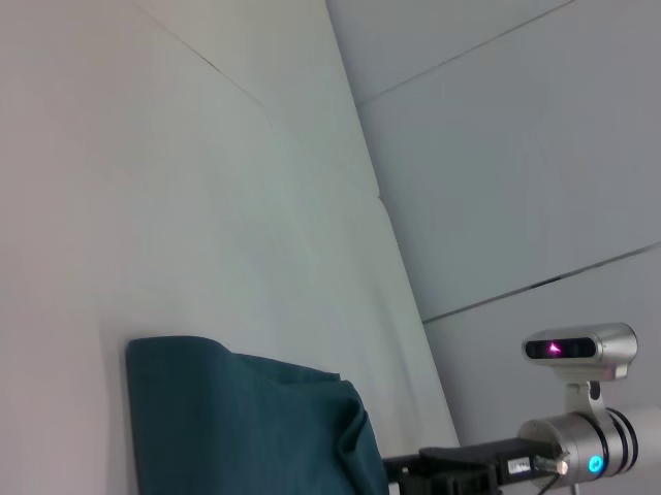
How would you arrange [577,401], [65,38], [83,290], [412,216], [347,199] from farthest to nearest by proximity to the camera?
[412,216] → [347,199] → [577,401] → [65,38] → [83,290]

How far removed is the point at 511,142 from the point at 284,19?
0.38 meters

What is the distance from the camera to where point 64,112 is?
0.36m

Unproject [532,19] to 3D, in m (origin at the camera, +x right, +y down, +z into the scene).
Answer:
(0.315, -0.352, 0.959)

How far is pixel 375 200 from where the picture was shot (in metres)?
0.95

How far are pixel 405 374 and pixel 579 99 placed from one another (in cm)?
47.8

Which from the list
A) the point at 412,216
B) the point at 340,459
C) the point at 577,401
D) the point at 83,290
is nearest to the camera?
the point at 83,290

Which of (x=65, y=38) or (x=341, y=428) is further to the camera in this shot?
(x=341, y=428)

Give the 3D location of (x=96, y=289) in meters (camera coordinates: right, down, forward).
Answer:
(-0.118, 0.020, 0.329)

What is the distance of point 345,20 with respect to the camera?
110.6 cm

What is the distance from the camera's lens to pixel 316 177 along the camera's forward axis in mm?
733

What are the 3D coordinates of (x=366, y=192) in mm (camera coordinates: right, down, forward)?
(62, -87, 917)

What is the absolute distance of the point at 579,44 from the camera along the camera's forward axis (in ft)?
3.02

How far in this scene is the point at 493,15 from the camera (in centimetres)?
98.6

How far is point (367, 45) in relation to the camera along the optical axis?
1079mm

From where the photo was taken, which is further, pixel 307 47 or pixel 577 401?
pixel 307 47

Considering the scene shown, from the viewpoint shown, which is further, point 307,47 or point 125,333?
point 307,47

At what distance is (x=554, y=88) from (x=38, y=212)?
0.81m

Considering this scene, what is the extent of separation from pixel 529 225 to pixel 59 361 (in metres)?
0.75

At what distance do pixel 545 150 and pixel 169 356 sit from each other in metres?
0.74

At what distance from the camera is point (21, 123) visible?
1.067 ft

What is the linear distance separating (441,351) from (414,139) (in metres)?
0.34

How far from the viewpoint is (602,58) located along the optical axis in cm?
90.3
